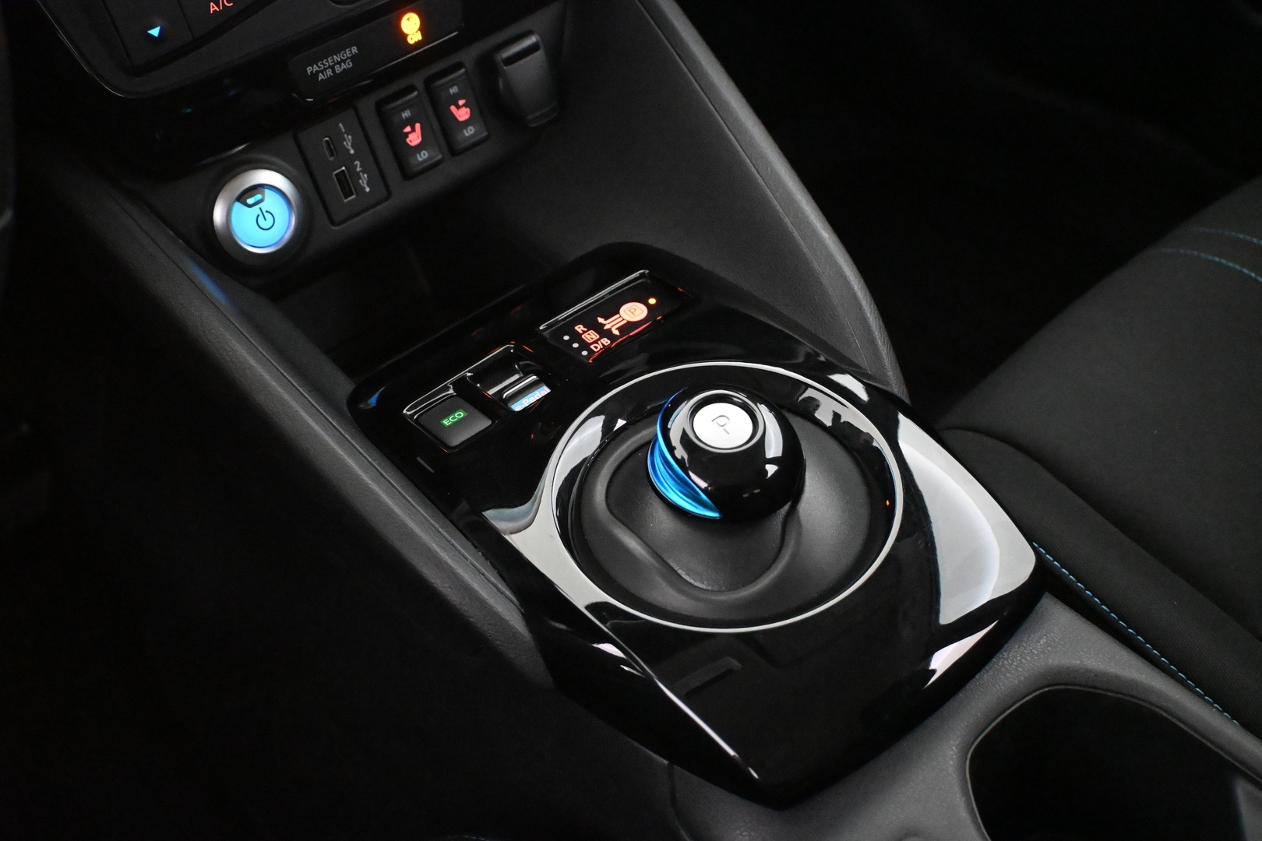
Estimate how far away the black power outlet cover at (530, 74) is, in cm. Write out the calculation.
Edges: (511, 44), (542, 124)
True size: about 3.7 cm
Size in the image = sqrt((542 - 511)^2 + (124 - 44)^2) = 86 px
Focal length: about 1430 px
Depth = focal length * true size / size in the image = 1430 * 3.7 / 86 = 61.5 cm
